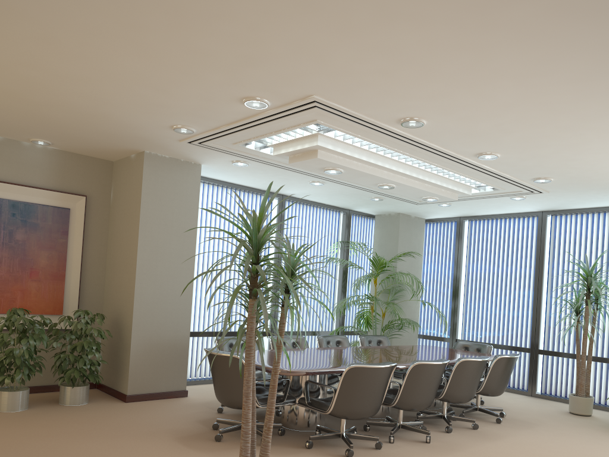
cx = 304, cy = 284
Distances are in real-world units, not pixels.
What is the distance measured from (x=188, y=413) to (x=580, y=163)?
5.11m

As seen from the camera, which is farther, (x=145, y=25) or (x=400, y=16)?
(x=145, y=25)

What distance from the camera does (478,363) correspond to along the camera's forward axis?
586cm

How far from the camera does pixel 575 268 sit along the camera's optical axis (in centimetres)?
830

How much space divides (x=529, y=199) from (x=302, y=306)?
4004 mm

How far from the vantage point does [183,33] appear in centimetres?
330

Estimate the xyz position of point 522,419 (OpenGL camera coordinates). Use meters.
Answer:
(2.82, -1.75, -6.79)

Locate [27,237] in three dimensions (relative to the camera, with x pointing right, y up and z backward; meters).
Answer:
(-3.34, 0.56, -6.32)

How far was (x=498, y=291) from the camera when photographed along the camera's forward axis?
363 inches

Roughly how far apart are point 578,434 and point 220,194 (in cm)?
579

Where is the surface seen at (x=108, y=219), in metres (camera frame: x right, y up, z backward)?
(-2.62, 0.87, -7.01)

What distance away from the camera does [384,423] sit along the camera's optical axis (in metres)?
5.65

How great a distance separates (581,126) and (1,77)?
4850 millimetres

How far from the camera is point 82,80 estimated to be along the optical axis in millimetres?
4199

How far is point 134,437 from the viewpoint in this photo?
4930 millimetres

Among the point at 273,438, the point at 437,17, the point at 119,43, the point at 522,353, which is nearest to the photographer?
the point at 437,17

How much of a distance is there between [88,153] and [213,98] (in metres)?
3.02

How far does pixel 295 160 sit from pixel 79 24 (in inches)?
108

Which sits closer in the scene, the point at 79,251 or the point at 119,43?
the point at 119,43

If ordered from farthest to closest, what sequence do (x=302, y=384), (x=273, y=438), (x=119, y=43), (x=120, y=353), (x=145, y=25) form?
1. (x=120, y=353)
2. (x=302, y=384)
3. (x=273, y=438)
4. (x=119, y=43)
5. (x=145, y=25)

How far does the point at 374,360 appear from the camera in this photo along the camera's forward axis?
584 cm

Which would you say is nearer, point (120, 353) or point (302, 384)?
point (302, 384)

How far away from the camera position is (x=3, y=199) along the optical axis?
614cm
